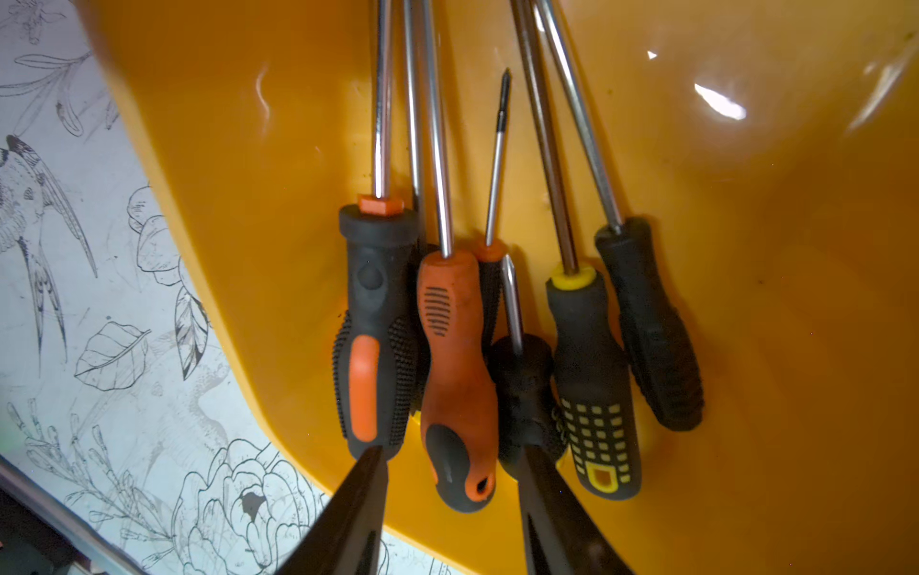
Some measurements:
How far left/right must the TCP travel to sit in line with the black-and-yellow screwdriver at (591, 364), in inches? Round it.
right 2 in
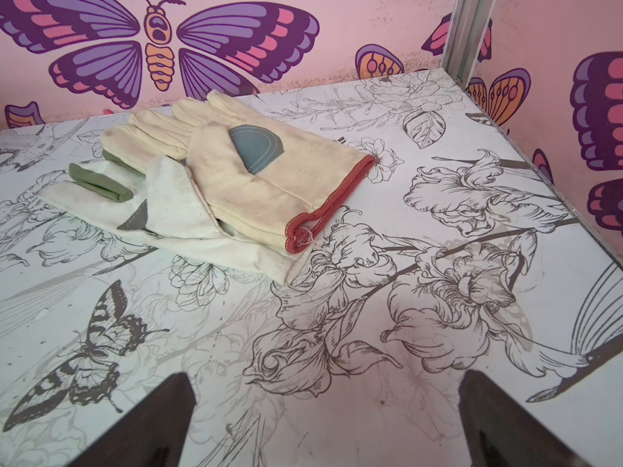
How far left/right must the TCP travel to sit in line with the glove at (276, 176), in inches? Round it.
left 2 in
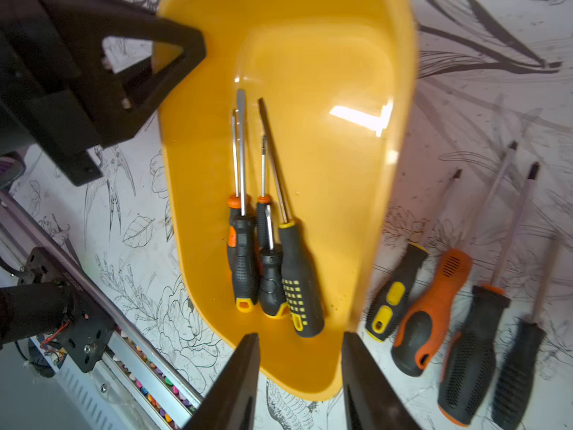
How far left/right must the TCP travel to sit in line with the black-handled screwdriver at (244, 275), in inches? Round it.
left 2 in
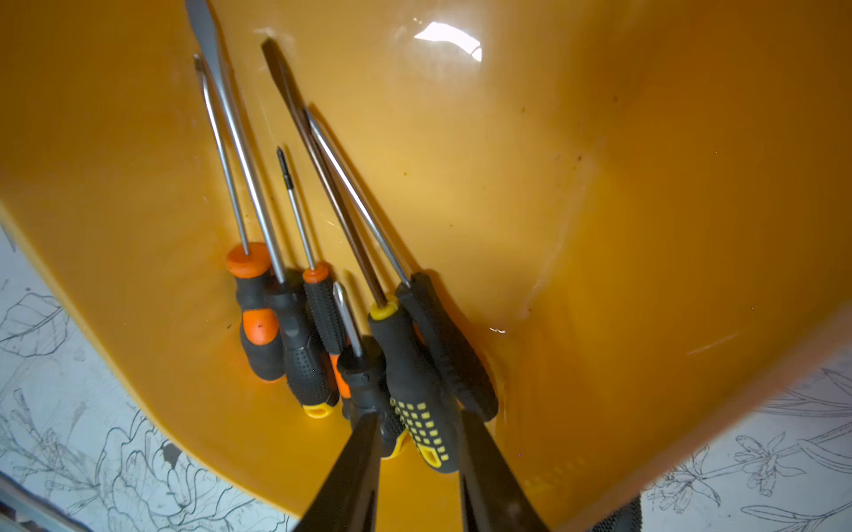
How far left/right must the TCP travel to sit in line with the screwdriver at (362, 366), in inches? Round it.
left 1 in
